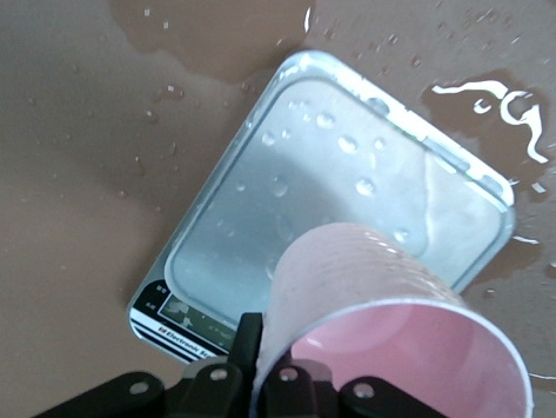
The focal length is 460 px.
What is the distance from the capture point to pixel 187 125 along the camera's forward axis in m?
0.26

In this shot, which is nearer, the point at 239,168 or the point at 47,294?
the point at 239,168

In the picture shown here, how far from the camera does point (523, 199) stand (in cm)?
25.9

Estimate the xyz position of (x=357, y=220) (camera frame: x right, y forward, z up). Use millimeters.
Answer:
(40, 228, -6)

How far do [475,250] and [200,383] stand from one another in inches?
6.52

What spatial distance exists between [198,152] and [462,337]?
0.555 feet

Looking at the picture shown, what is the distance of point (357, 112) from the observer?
0.21 m

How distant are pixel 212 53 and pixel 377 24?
3.50 inches

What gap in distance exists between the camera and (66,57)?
0.813ft

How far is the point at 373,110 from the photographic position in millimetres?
211

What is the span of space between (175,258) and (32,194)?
10.7cm

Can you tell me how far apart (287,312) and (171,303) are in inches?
6.00

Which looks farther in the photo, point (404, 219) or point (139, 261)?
point (139, 261)

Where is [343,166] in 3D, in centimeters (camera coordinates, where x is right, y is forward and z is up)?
(3.2, 21.9, 2.1)

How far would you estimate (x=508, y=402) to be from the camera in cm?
13.8

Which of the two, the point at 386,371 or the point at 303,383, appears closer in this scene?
the point at 303,383

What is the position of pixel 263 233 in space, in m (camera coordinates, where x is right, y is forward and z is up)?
(-0.007, 0.236, -0.012)

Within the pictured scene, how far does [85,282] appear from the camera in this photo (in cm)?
30.0

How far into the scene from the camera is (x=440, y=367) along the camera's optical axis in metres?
0.17

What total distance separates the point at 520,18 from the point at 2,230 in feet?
1.06

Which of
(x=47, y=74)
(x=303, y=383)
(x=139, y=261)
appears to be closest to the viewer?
(x=303, y=383)

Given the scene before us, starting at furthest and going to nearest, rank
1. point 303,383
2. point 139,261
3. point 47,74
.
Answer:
point 139,261
point 47,74
point 303,383

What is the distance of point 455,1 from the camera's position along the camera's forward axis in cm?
22.3
